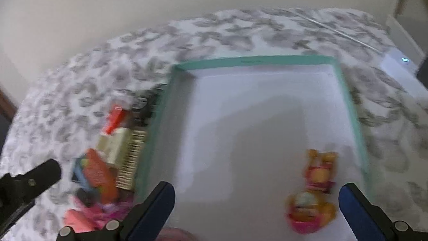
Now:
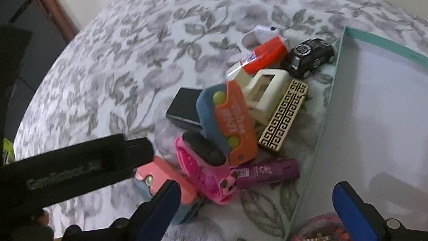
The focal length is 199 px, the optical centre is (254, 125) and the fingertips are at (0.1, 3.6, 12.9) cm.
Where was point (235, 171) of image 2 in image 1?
[105, 208]
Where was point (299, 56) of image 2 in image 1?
[137, 110]
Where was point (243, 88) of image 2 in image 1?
[101, 149]
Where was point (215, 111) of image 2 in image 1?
[84, 172]
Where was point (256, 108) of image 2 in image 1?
[108, 162]
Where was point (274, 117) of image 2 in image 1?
[123, 164]
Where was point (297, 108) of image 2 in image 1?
[138, 152]
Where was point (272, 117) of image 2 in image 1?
[122, 165]
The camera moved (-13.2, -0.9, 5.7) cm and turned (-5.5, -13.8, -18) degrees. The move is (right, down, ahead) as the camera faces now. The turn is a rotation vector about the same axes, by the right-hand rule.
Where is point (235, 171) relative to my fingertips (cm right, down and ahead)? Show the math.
In image 1: (105, 208)
Lens distortion: too large to triangulate
Depth by eye ≈ 15.1 cm
Right of the camera = (x - centre x) × depth / focal length = (235 - 254) × 15.1 / 199 = -1.4 cm
Down from the camera = (y - centre y) × depth / focal length = (171 - 125) × 15.1 / 199 = 3.5 cm
From the fingertips = (right, down, depth) - fingertips = (-1.4, 3.5, 15.1) - (0.1, 3.6, 12.9) = (-1.5, -0.1, 2.2) cm
Is that point where the fingertips would close? no
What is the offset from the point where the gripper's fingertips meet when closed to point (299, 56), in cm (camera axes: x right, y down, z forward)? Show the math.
In image 1: (137, 110)
Lens distortion: too large to triangulate
Depth by eye ≈ 20.1 cm
Right of the camera ≈ 4.8 cm
Down from the camera ≈ -7.3 cm
From the fingertips = (right, down, depth) - fingertips = (4.8, -7.3, 20.1) - (0.1, 3.6, 12.9) = (4.7, -10.9, 7.2) cm
Is that point where the fingertips would close? no
